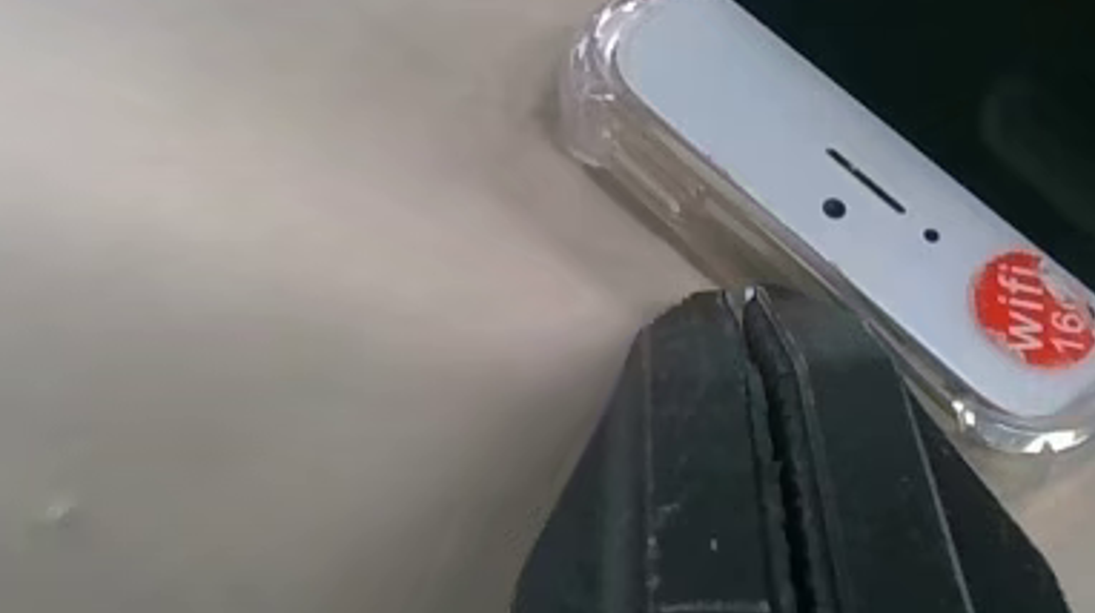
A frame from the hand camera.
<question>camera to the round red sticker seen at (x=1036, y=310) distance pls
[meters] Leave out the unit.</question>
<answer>0.101</answer>
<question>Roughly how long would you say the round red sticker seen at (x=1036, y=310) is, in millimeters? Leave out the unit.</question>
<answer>12</answer>
